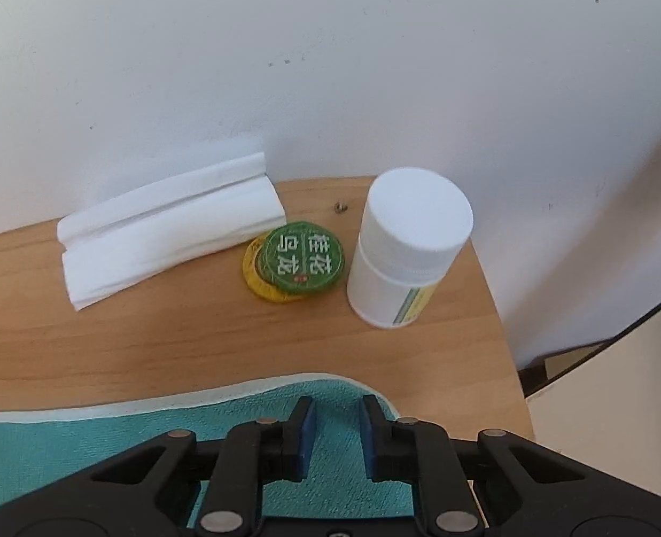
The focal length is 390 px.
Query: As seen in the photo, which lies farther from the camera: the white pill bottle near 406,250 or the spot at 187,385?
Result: The spot at 187,385 is further.
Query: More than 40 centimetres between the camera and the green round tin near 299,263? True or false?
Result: false
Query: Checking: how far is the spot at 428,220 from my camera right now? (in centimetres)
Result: It's about 14.4 centimetres away.
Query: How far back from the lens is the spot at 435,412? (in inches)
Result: The camera is 6.8 inches from the spot at 435,412.
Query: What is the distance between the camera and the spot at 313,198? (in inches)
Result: I'd estimate 9.2 inches.
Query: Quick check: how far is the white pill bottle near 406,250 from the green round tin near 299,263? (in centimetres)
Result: It comes to 6.9 centimetres.
